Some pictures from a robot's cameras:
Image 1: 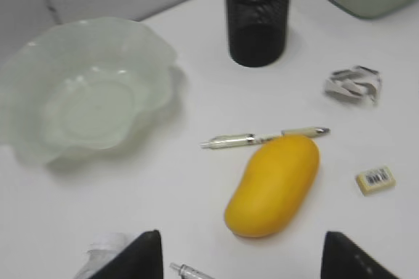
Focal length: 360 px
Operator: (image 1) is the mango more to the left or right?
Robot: Right.
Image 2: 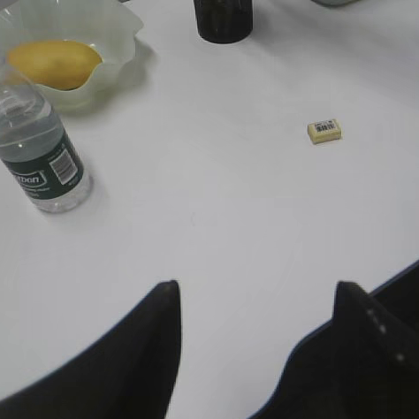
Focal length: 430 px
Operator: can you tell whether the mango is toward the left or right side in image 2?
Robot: Left.
